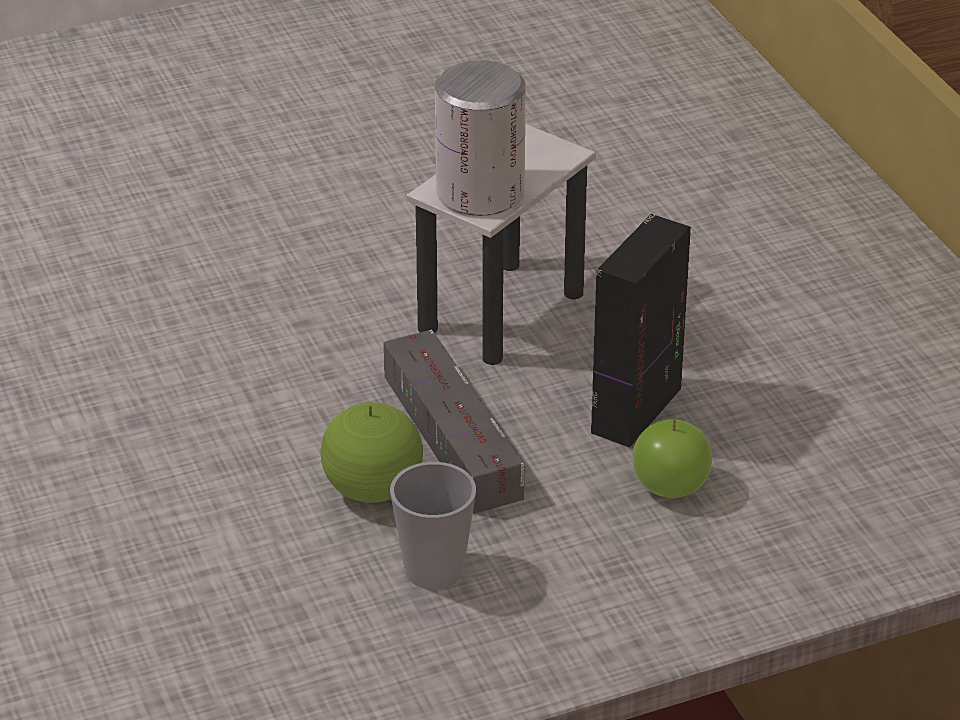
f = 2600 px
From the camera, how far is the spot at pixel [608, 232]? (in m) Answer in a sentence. The depth of the spot at pixel [608, 232] is 2.39 metres.
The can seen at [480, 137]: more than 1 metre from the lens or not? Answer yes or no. Yes.
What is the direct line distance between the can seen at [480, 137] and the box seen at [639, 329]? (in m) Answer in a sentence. The Euclidean distance from the can seen at [480, 137] to the box seen at [639, 329] measures 0.20 metres.
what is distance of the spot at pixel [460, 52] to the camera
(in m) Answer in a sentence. The picture puts the spot at pixel [460, 52] at a depth of 2.65 metres.
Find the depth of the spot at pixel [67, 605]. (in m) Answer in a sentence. The distance from the camera to the spot at pixel [67, 605] comes out to 1.99 metres.
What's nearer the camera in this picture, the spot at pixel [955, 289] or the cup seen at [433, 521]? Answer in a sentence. From the camera's viewpoint, the closer of the spot at pixel [955, 289] and the cup seen at [433, 521] is the cup seen at [433, 521].
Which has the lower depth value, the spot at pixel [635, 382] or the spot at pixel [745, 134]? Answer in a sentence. Comparing the spot at pixel [635, 382] and the spot at pixel [745, 134], the smaller distance from the camera belongs to the spot at pixel [635, 382].
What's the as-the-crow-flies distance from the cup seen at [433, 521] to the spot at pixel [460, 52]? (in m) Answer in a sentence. The spot at pixel [460, 52] lies at a distance from the cup seen at [433, 521] of about 0.82 metres.
